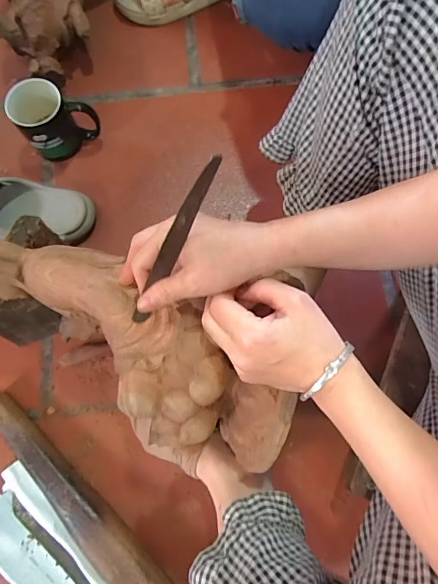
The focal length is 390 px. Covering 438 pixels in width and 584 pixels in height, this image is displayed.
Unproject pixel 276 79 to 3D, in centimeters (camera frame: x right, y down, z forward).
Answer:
(10.0, -37.2, 68.2)

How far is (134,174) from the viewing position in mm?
636

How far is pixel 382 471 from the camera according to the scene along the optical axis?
27.5cm

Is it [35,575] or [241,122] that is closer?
[35,575]

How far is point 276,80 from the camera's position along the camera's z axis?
0.681m

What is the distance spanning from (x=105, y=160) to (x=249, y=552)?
57.3 centimetres

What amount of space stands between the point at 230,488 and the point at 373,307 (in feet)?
1.086

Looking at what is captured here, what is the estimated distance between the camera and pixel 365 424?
0.283 m

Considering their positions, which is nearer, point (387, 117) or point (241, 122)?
point (387, 117)

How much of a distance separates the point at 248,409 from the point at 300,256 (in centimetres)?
15.6

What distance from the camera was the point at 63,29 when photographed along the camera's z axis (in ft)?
1.976

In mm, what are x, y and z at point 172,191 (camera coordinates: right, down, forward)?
(-76, -165, 640)

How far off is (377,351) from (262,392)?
0.304m

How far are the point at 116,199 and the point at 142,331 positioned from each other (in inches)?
13.05

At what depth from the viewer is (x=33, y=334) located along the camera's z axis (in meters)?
0.553

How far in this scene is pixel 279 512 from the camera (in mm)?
394

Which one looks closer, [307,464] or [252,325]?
[252,325]

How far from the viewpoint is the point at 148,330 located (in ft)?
1.213

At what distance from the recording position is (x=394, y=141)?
1.188 feet

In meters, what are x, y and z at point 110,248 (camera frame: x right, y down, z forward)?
(-0.172, -0.070, 0.622)

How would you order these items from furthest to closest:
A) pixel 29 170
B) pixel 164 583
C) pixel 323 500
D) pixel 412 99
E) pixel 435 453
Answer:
pixel 29 170, pixel 323 500, pixel 164 583, pixel 412 99, pixel 435 453

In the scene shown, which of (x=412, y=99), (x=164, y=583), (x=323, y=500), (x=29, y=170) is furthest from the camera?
(x=29, y=170)

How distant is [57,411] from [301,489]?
0.357m
